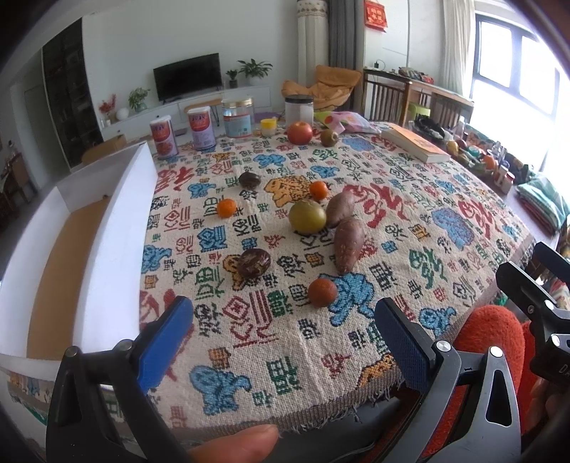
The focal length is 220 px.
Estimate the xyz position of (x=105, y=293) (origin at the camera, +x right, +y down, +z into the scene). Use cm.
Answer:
(-18.3, 5.9, 16.8)

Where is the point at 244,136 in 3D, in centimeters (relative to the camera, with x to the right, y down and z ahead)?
(-10.8, -28.0, 57.1)

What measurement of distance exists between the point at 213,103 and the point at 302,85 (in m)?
1.186

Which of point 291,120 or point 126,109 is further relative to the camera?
point 126,109

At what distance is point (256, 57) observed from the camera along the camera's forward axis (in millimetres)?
2177

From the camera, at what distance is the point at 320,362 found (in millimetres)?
194

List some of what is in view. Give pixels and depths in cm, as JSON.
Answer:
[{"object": "yellow-green apple", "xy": [307, 217], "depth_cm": 29.3}, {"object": "brownish fruit", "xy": [328, 138], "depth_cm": 52.6}, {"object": "small orange", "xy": [322, 292], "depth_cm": 22.7}, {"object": "tangerine", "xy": [318, 190], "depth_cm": 36.3}, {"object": "dark passion fruit", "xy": [253, 262], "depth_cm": 25.4}, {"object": "patterned tablecloth", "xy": [356, 342], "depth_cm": 20.6}]

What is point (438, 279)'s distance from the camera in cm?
25.1

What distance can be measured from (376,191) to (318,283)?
0.260 metres

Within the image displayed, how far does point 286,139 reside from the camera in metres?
0.590

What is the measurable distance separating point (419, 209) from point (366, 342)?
0.279m

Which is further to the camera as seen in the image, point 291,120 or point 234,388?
point 291,120

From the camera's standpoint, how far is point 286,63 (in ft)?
7.645

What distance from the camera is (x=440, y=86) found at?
2.059 meters

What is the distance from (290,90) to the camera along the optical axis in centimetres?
186.3

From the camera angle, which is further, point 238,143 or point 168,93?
point 168,93

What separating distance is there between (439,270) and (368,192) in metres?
0.200

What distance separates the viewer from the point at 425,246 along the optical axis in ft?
0.959
